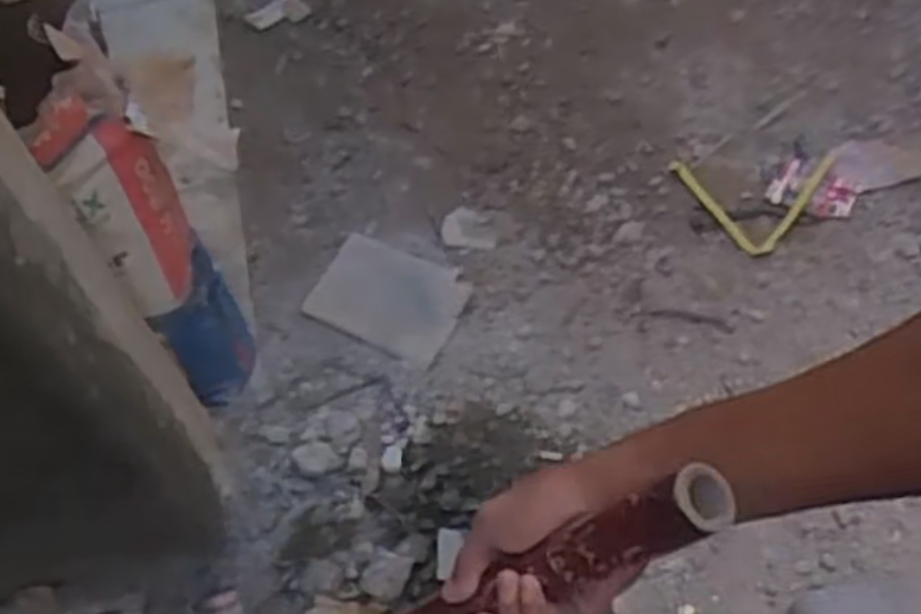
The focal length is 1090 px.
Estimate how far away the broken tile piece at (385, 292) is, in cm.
176.1
